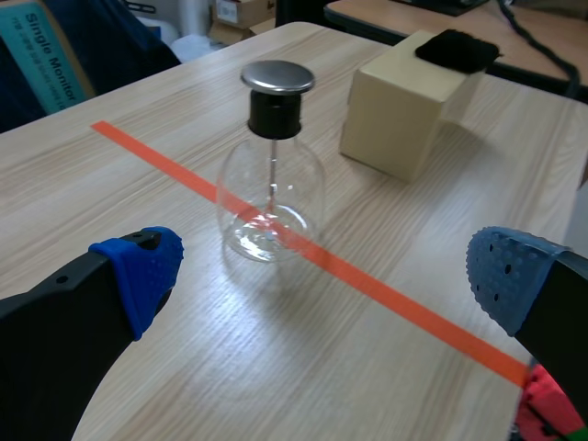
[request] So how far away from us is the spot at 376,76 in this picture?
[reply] The spot at 376,76 sits about 14.2 in away.
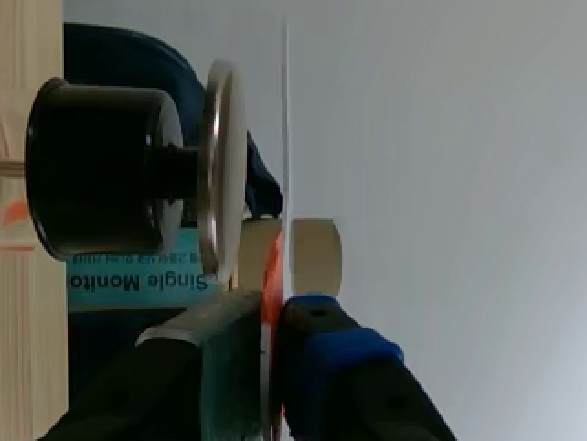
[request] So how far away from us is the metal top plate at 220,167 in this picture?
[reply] The metal top plate at 220,167 sits about 5.6 in away.
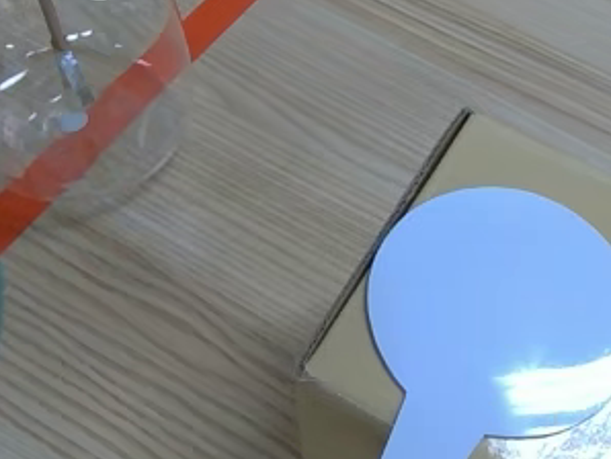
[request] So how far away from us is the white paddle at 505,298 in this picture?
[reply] The white paddle at 505,298 sits about 7.9 in away.
